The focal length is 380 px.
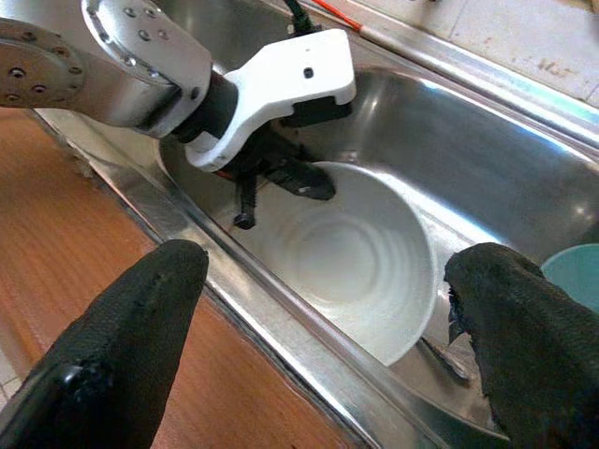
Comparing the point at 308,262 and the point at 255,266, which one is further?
the point at 308,262

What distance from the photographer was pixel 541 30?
0.441 m

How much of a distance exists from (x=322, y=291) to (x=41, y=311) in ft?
0.738

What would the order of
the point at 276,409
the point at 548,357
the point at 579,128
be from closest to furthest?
the point at 548,357 < the point at 276,409 < the point at 579,128

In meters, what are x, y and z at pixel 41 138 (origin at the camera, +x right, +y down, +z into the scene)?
(-0.152, -0.048, 0.221)

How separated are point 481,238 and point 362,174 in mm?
267

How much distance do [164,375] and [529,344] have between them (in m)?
0.071

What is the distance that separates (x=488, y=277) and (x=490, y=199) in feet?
1.377

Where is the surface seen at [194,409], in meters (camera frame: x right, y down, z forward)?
(-0.037, 0.067, 0.133)

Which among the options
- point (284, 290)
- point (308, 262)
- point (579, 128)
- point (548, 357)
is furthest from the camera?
point (579, 128)

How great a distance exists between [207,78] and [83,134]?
0.277 feet

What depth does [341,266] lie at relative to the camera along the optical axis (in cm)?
33.3

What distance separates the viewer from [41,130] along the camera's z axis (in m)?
0.227

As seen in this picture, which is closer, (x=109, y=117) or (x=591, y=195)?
(x=109, y=117)

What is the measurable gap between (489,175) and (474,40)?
0.615 feet

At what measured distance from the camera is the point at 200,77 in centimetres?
20.8

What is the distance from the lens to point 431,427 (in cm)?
14.8

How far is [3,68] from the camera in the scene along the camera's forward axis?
0.528 feet

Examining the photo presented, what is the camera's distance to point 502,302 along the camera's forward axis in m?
0.078

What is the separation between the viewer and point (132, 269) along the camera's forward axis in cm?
7.9

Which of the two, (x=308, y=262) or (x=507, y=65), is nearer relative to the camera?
(x=308, y=262)

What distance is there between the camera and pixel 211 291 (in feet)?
0.551

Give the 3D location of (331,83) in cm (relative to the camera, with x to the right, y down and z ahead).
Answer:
(1.7, -7.4, 20.1)
